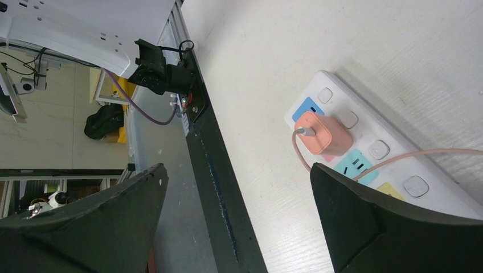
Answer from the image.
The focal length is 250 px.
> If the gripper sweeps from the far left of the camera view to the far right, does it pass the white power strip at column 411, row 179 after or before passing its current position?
after
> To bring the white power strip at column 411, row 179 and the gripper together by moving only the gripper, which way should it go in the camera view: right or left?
right
